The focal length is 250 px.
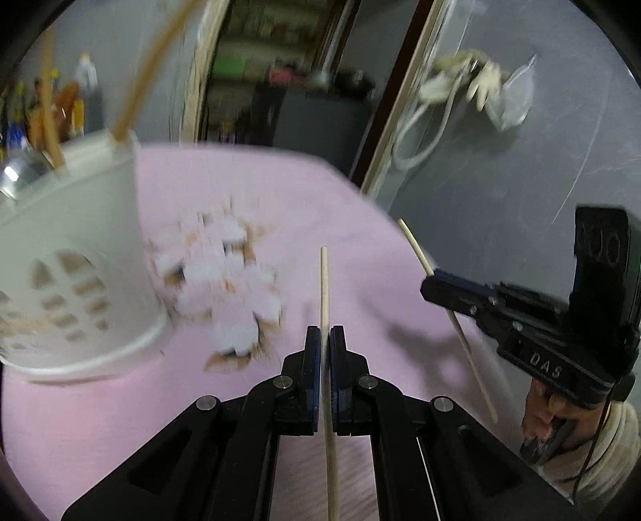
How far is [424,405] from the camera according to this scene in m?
0.068

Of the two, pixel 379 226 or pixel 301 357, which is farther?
pixel 379 226

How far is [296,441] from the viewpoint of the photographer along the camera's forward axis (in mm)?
124

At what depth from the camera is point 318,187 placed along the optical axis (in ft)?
1.278

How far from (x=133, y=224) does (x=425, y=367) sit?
0.771ft

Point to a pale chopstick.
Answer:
[325, 289]

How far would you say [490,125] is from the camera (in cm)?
54.7

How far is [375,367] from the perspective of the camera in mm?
181

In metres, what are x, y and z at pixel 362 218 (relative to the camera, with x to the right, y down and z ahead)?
(0.058, -0.074, 0.341)

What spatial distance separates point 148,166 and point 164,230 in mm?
184

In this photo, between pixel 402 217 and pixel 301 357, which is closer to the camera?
pixel 301 357

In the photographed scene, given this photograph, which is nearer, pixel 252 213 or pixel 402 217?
pixel 252 213

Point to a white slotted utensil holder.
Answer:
(76, 257)

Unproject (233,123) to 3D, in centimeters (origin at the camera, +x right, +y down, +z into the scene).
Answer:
(-68.0, -113.4, 155.9)

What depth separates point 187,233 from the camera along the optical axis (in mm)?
227

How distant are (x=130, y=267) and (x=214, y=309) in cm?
8.4

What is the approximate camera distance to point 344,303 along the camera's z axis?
0.223 metres

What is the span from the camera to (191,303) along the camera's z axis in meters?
0.172

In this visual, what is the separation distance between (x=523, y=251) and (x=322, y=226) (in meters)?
0.625
